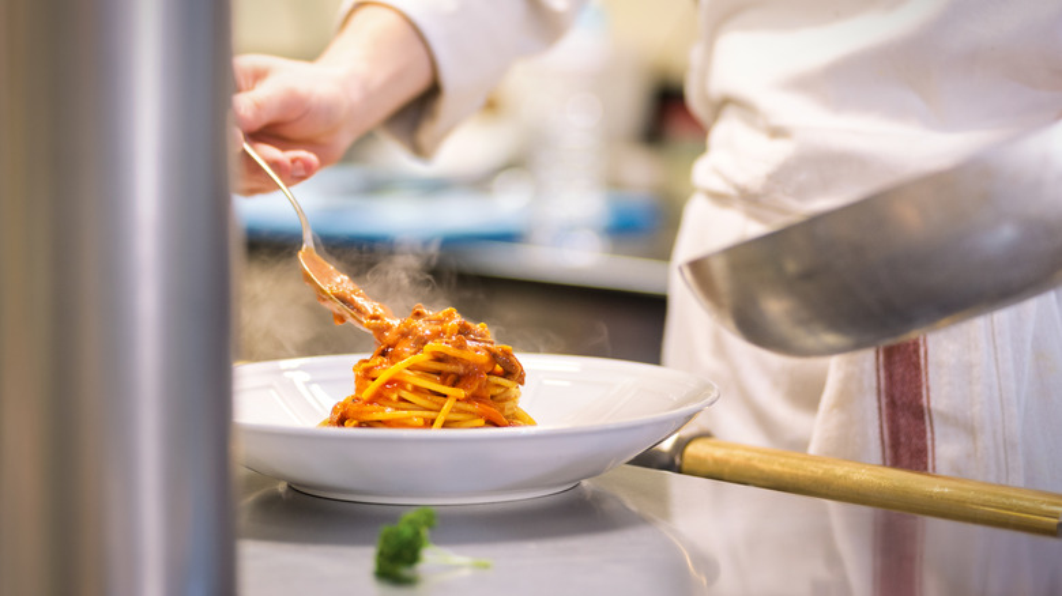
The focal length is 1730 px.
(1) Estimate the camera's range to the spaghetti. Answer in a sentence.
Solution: The spaghetti has a depth from the camera of 1027 millimeters.
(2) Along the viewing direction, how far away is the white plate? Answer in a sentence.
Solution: The white plate appears at a camera distance of 867 millimeters.
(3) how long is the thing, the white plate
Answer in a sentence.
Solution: Tip to tip, the white plate measures about 248 millimeters.
